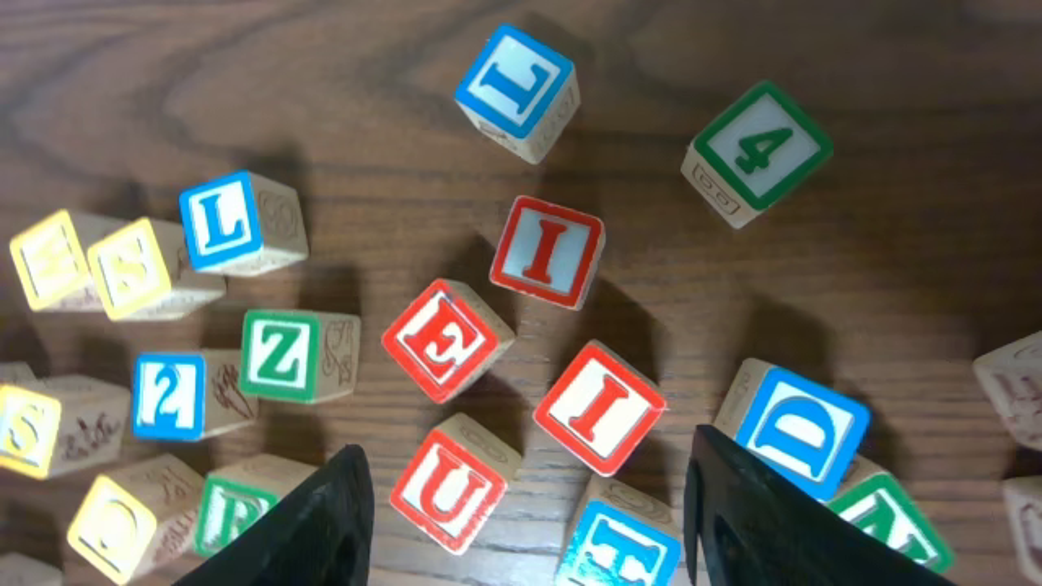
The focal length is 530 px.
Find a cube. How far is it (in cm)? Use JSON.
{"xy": [761, 147], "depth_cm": 15.7}
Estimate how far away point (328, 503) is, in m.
0.077
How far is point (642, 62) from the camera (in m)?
0.195
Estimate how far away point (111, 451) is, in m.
0.223
